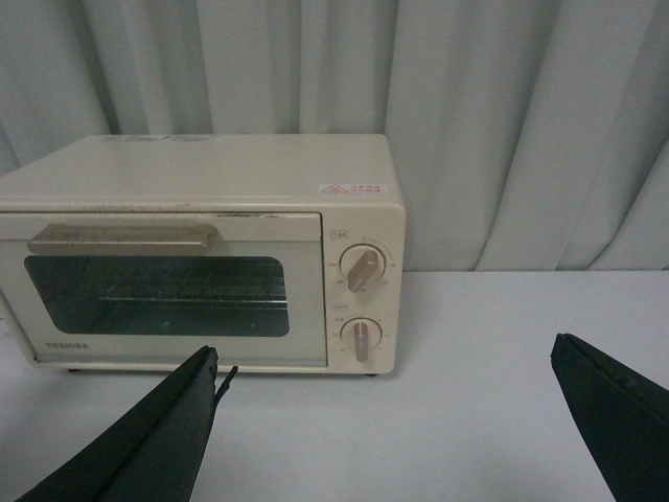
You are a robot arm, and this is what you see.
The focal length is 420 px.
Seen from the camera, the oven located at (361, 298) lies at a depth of 0.352 m.
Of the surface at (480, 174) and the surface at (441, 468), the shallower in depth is the surface at (441, 468).
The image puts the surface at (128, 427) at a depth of 0.071 m.
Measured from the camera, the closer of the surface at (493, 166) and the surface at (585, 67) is the surface at (585, 67).
